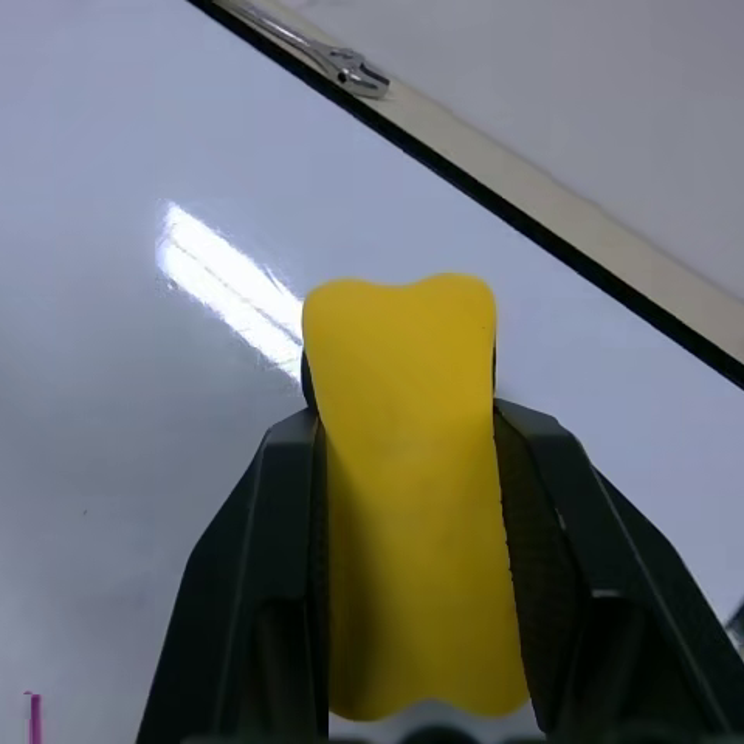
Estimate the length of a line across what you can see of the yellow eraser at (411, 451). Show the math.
Real size ≈ 6.1 cm
Endpoints: (400, 286), (429, 699)
Size in pixels = √((429 - 400)² + (699 - 286)²) = 414 px
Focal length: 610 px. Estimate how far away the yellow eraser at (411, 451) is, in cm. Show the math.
Depth = focal length · real size / size in pixels = 610 · 6.1 / 414 = 9.0 cm
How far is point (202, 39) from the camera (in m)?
0.151
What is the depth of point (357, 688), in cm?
8.2
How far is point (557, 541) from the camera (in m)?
0.067
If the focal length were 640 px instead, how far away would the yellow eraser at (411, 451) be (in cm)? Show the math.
Depth = focal length · real size / size in pixels = 640 · 6.1 / 414 = 9.4 cm
